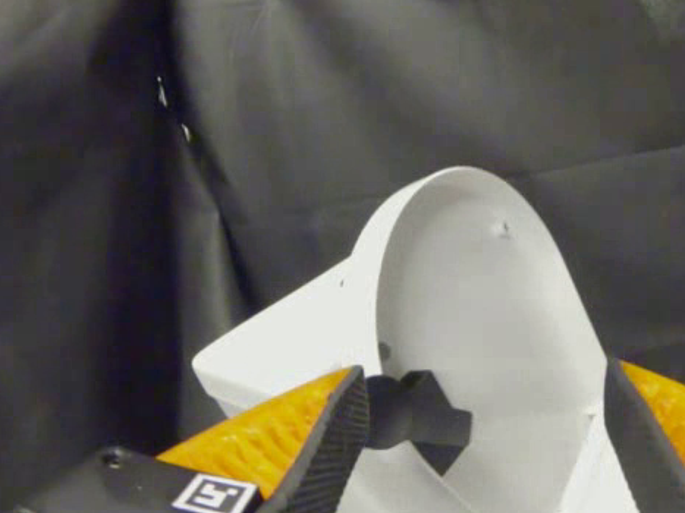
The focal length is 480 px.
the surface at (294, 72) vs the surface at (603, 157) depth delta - 9.6cm
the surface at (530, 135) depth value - 59.5cm
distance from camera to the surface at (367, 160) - 68.0cm
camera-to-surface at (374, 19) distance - 60.2cm
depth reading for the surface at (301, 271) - 74.5cm
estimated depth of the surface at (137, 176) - 60.9cm
